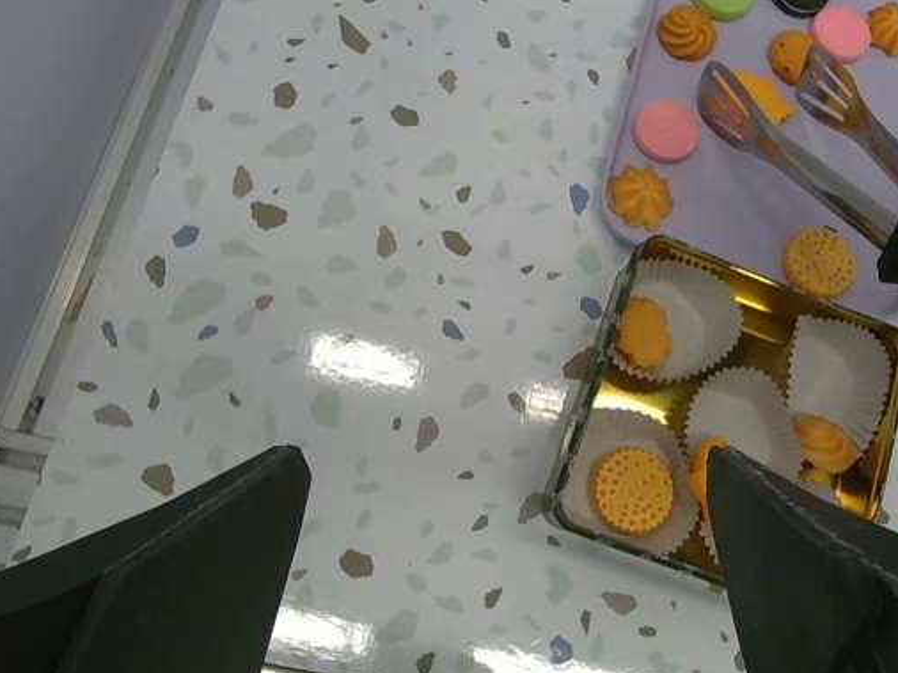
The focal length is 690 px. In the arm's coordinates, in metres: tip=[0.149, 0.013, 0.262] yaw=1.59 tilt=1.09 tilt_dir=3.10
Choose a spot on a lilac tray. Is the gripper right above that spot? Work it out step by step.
Lilac tray: at (737, 210)
Where the gripper would land: (466, 496)
Gap right in the picture ≈ 0.173 m
Gap up in the picture ≈ 0.186 m
Picture right, in the arm's axes = (cos(yaw), sin(yaw)) = (cos(1.59), sin(1.59)) = (-0.019, 1.000)
Picture up, in the arm's axes = (-sin(yaw), cos(yaw)) = (-1.000, -0.019)
Move = gap right × picture right + gap up × picture up = 0.173 × (-0.019, 1.000) + 0.186 × (-1.000, -0.019) = (-0.189, 0.169) m
Target = tip + move = (0.149, 0.013) + (-0.189, 0.169) = (-0.040, 0.182) m
Distance to move = √((-0.189)² + 0.169²) = 0.254 m
Lined up (within 0.02 m)? 0.254 ≥ 0.02, so no
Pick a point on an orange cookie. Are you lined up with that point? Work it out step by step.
Orange cookie: at (630, 485)
Where the gripper would land: (466, 496)
Gap right in the picture ≈ 0.091 m
Gap up in the picture ≈ 0.006 m
Picture right, in the arm's axes = (cos(yaw), sin(yaw)) = (cos(1.59), sin(1.59)) = (-0.019, 1.000)
Picture up, in the arm's axes = (-sin(yaw), cos(yaw)) = (-1.000, -0.019)
Move = gap right × picture right + gap up × picture up = 0.091 × (-0.019, 1.000) + 0.006 × (-1.000, -0.019) = (-0.008, 0.091) m
Target = tip + move = (0.149, 0.013) + (-0.008, 0.091) = (0.141, 0.104) m
Distance to move = √((-0.008)² + 0.091²) = 0.091 m
Lined up (within 0.02 m)? 0.091 ≥ 0.02, so no
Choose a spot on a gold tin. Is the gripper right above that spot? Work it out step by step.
Gold tin: at (772, 304)
Where the gripper would land: (466, 496)
Gap right in the picture ≈ 0.177 m
Gap up in the picture ≈ 0.112 m
Picture right, in the arm's axes = (cos(yaw), sin(yaw)) = (cos(1.59), sin(1.59)) = (-0.019, 1.000)
Picture up, in the arm's axes = (-sin(yaw), cos(yaw)) = (-1.000, -0.019)
Move = gap right × picture right + gap up × picture up = 0.177 × (-0.019, 1.000) + 0.112 × (-1.000, -0.019) = (-0.115, 0.175) m
Target = tip + move = (0.149, 0.013) + (-0.115, 0.175) = (0.034, 0.188) m
Distance to move = √((-0.115)² + 0.175²) = 0.209 m
Lined up (within 0.02 m)? 0.209 ≥ 0.02, so no
